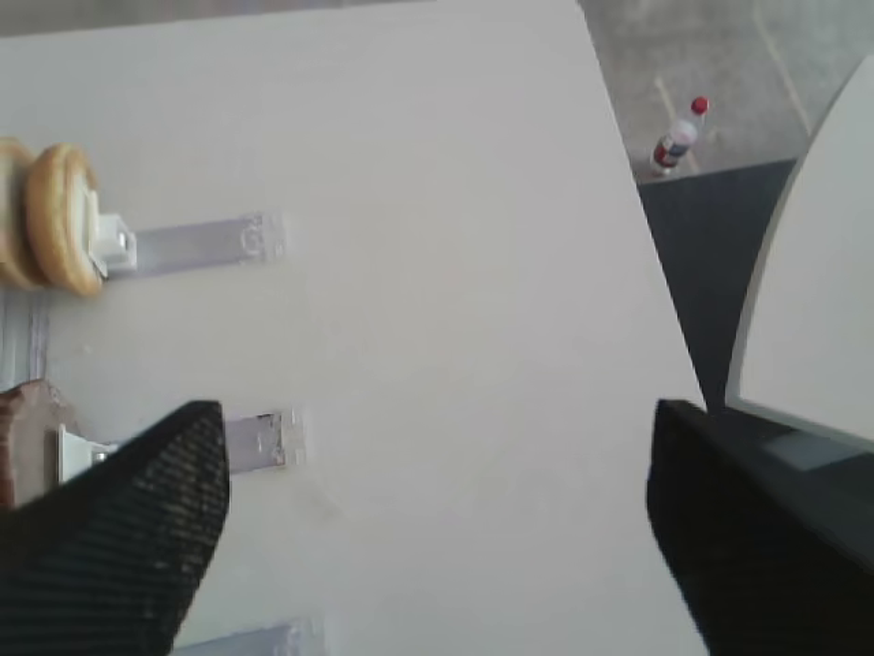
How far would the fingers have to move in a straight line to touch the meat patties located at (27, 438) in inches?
The distance from the fingertips to the meat patties located at (27, 438) is 12.7 inches.
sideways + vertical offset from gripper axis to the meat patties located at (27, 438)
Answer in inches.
To center the meat patties located at (27, 438) on the tool axis, the gripper moves 8.5 inches left and 5.0 inches down.
